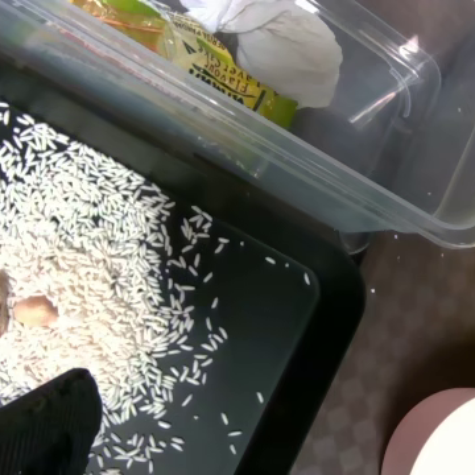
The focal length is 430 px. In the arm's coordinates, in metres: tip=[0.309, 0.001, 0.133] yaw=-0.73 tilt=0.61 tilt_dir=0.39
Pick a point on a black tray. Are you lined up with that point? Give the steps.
Black tray: at (281, 358)
Where the gripper would land if lowered vertically: (215, 324)
Offset right in the picture ≈ 0.037 m
Offset up in the picture ≈ -0.018 m
Picture right, in the arm's axes = (cos(yaw), sin(yaw)) = (cos(-0.73), sin(-0.73)) = (0.745, -0.667)
Picture up, in the arm's axes = (-sin(yaw), cos(yaw)) = (0.667, 0.745)
Move = offset right × picture right + offset up × picture up = 0.037 × (0.745, -0.667) + (-0.018) × (0.667, 0.745) = (0.016, -0.038) m
New position = tip + move = (0.309, 0.001) + (0.016, -0.038) = (0.325, -0.037) m
Distance to move = √(0.016² + (-0.038)²) = 0.041 m
Lined up (within 0.02 m)? 0.041 ≥ 0.02, so no
